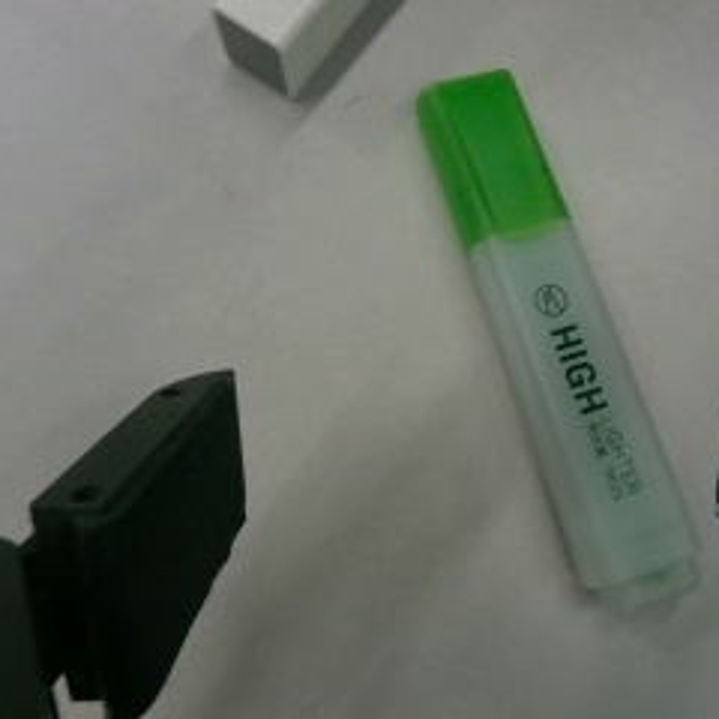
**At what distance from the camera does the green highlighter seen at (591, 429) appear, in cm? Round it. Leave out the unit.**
13

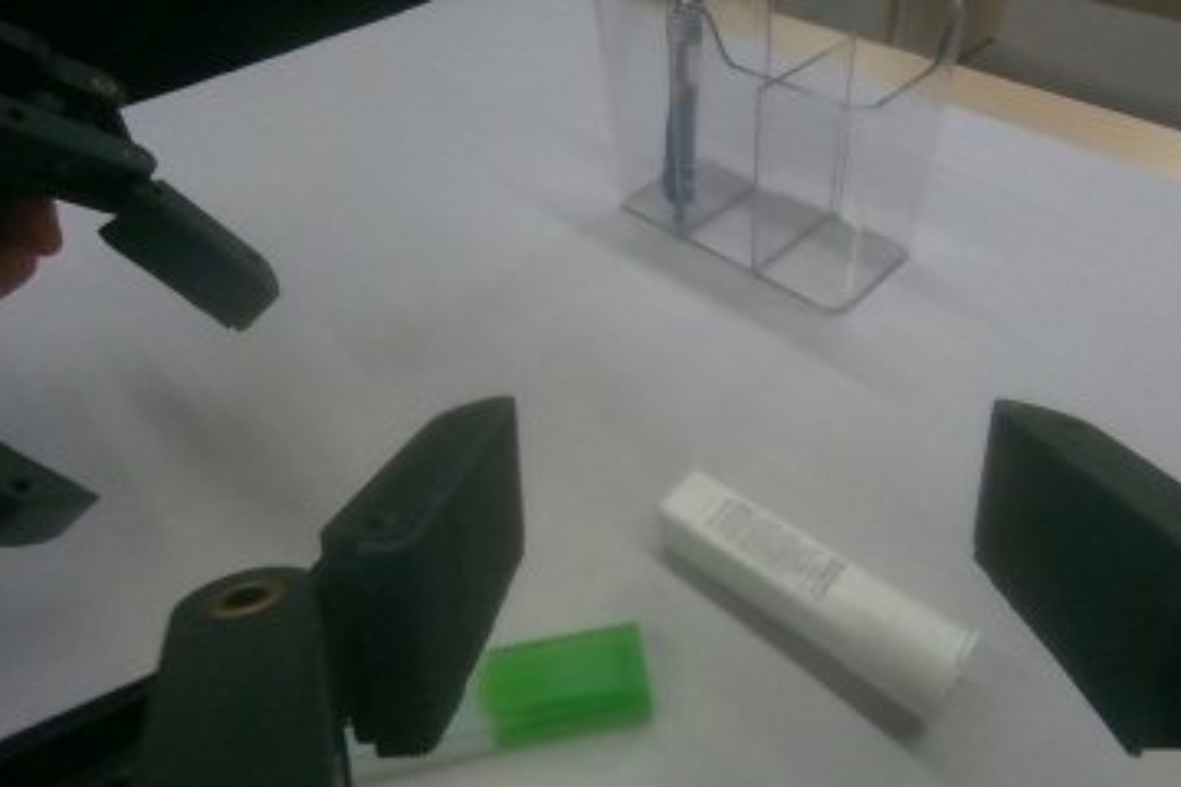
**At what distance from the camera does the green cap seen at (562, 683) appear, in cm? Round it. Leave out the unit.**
18

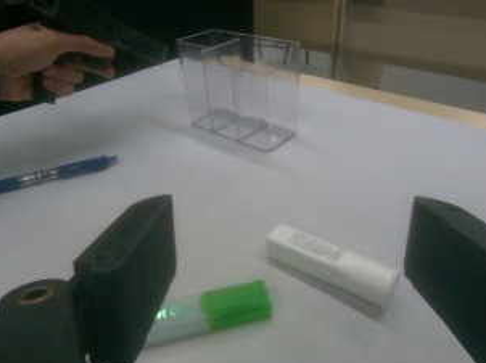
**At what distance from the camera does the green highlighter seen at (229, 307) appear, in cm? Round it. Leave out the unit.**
21

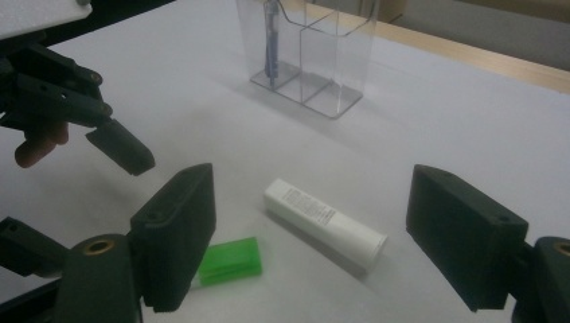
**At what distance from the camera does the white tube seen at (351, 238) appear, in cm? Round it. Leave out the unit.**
18

